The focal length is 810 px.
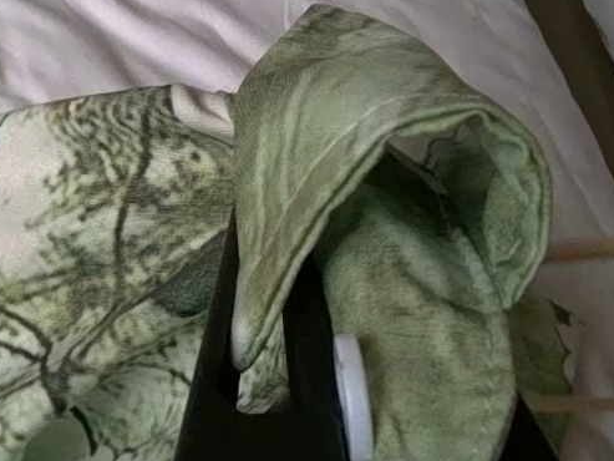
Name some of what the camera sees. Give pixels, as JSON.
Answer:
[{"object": "white button", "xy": [353, 401]}]

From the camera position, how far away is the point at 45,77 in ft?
1.221

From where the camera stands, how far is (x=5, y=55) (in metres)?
0.368

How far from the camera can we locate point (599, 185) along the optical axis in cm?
52.4

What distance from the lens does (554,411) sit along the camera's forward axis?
416 millimetres

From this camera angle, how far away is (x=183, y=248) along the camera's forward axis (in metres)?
0.182

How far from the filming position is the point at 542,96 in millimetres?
533

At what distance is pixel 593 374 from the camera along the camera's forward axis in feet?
1.444

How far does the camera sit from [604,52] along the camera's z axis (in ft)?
3.642
